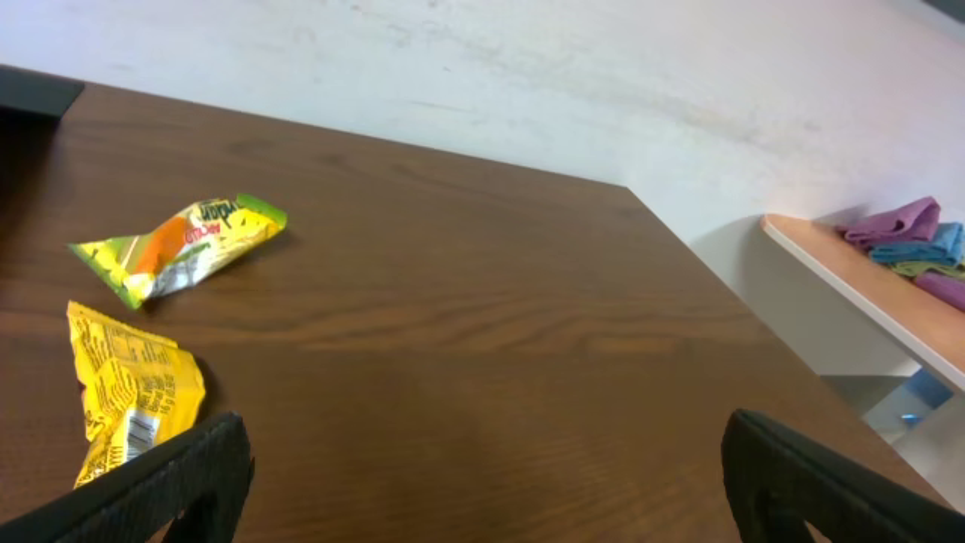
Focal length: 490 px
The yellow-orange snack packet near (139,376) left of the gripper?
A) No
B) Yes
B
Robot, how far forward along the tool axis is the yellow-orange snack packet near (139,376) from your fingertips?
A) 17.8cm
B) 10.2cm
B
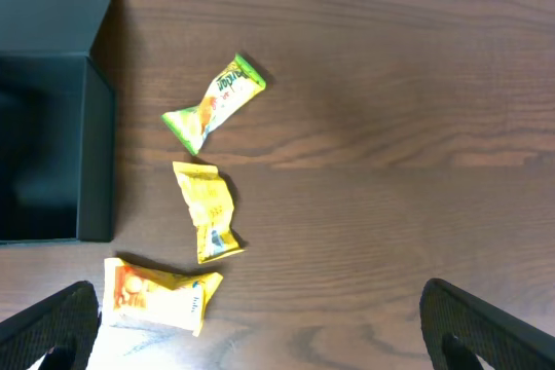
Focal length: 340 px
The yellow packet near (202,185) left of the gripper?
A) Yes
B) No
A
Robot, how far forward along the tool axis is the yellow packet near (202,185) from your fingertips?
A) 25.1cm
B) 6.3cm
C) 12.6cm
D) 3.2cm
A
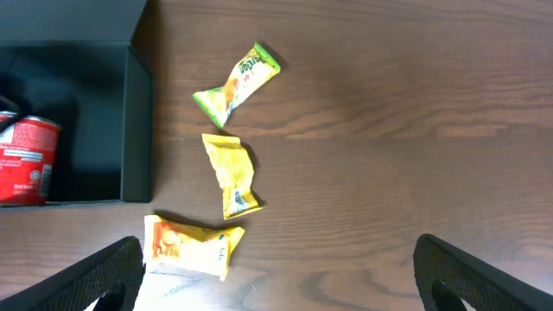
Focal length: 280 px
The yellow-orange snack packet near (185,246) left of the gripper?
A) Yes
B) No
A
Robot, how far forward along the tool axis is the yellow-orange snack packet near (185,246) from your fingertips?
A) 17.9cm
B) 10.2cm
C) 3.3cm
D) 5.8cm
A
